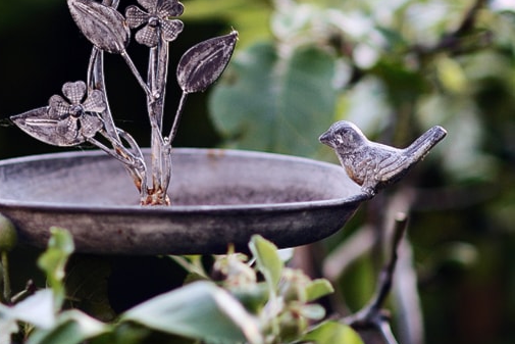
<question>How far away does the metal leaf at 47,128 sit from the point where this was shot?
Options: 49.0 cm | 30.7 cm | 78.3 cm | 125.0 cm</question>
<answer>78.3 cm</answer>
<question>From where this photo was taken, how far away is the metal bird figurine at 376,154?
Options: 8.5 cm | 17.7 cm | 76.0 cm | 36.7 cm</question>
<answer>76.0 cm</answer>
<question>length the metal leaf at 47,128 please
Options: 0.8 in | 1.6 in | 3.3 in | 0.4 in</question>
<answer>1.6 in</answer>
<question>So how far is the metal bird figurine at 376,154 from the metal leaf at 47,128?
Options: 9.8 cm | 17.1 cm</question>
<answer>17.1 cm</answer>
